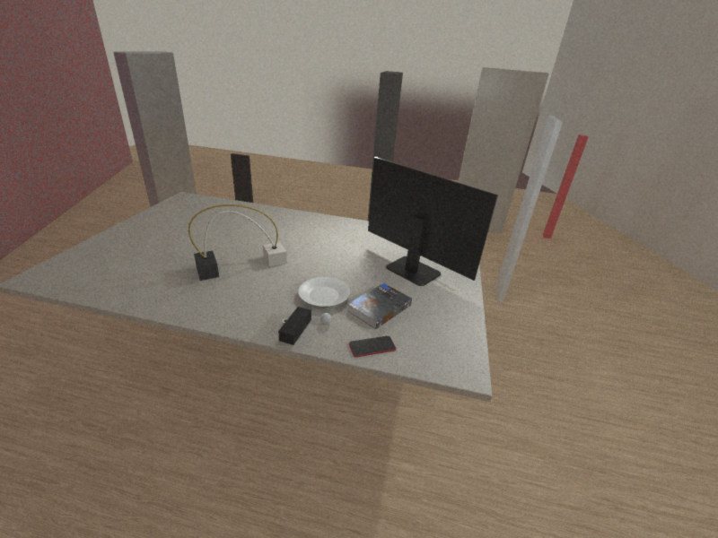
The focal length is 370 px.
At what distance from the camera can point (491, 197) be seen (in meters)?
1.364

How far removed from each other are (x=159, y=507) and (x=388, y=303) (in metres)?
1.220

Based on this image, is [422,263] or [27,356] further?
[27,356]

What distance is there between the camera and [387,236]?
1794 millimetres

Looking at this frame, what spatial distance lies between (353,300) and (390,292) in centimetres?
16.9

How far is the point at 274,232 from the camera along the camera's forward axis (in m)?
2.006

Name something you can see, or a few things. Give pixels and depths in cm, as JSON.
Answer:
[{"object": "phone", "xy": [372, 346], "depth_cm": 129.1}, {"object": "plate", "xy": [324, 291], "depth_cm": 155.9}, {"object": "block", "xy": [294, 325], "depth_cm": 129.6}, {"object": "monitor", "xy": [429, 221], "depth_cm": 159.1}]

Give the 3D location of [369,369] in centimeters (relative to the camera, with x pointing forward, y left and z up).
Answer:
(121.6, -3.4, -32.9)

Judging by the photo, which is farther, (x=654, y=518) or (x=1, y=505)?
(x=654, y=518)

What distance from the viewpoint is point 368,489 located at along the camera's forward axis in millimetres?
1599

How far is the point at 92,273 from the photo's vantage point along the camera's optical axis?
156.6 cm

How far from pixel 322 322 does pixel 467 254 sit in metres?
0.644

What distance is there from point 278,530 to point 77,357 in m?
1.539

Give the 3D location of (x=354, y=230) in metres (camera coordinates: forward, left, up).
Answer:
(2.091, 0.028, 0.214)

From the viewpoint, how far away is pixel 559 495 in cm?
163.0

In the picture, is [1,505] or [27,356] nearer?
[1,505]

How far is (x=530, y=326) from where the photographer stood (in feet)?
8.629

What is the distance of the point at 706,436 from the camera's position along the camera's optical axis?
194.4 centimetres
